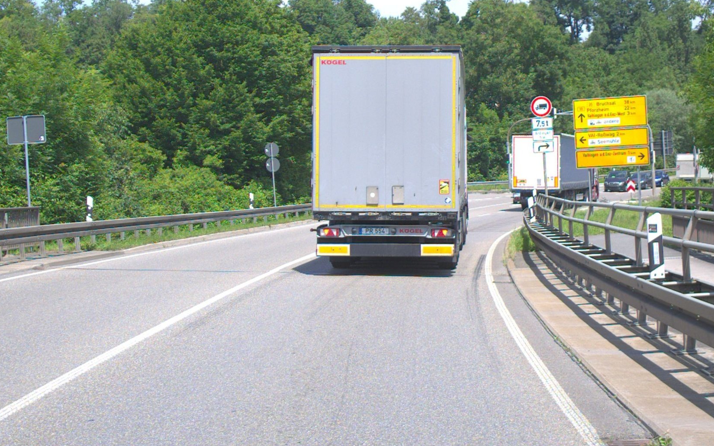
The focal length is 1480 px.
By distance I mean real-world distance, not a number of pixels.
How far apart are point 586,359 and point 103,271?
1440cm

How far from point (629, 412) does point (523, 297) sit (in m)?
10.2

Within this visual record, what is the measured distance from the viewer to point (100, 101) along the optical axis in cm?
4062

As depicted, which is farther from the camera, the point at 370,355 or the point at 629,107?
the point at 629,107

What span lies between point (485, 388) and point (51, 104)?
95.5ft

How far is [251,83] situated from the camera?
63.5 metres

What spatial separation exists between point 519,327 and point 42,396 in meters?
6.80

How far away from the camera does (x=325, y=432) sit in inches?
364

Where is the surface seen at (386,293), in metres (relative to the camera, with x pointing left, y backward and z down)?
(-0.42, -21.23, 1.00)

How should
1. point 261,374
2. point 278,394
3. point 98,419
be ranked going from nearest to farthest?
point 98,419 < point 278,394 < point 261,374

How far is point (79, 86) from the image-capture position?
40.7 meters

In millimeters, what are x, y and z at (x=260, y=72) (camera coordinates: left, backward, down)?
(4286, -65790, -6639)

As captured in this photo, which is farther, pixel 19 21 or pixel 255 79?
pixel 255 79

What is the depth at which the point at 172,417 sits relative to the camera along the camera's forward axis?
10.0 metres

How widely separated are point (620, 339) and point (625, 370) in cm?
217

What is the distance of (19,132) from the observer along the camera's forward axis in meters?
36.3

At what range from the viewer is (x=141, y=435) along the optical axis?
30.0 ft

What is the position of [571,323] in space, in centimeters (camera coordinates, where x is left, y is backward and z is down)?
(-232, -1606, 108)

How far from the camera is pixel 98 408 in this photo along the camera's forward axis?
10.3m

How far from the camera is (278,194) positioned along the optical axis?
65.3 meters

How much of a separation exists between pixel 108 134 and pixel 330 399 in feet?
108

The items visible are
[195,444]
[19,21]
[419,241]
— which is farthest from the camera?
[19,21]

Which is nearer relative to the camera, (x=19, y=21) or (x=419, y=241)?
(x=419, y=241)
